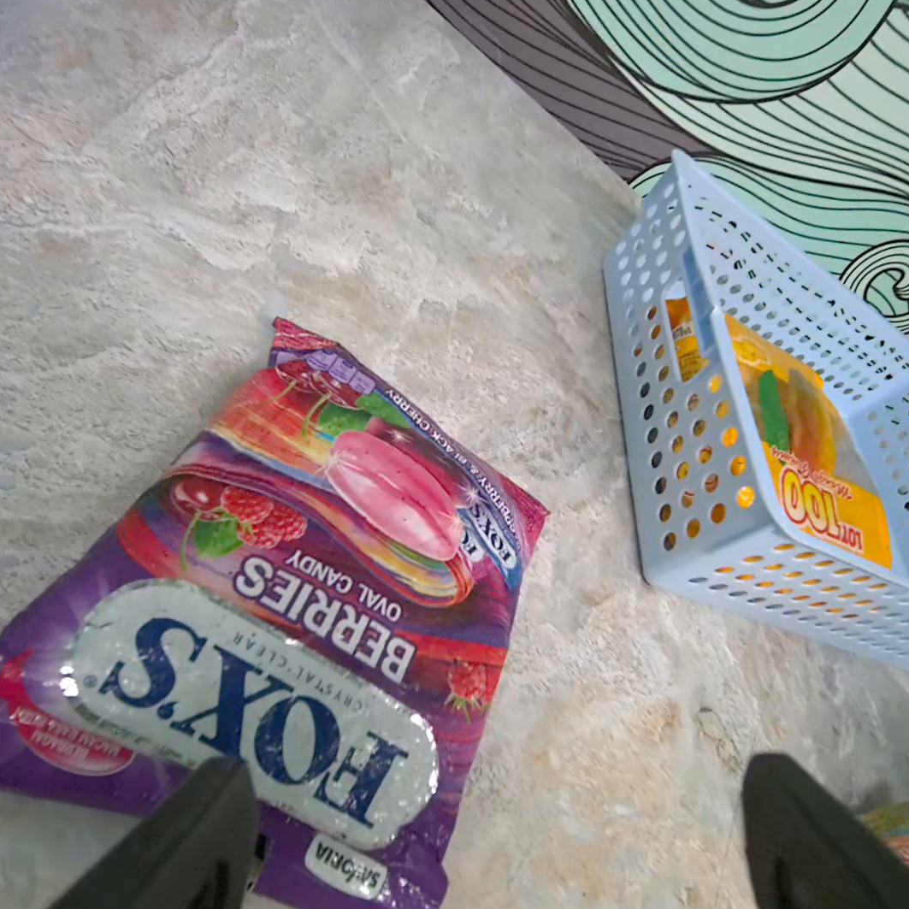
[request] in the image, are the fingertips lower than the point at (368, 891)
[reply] No.
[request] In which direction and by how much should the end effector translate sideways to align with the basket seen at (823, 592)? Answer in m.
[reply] Right 0.164m.
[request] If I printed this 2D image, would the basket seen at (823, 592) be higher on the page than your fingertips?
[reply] Yes.
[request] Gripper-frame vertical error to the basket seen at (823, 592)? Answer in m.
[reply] Down 0.099m.
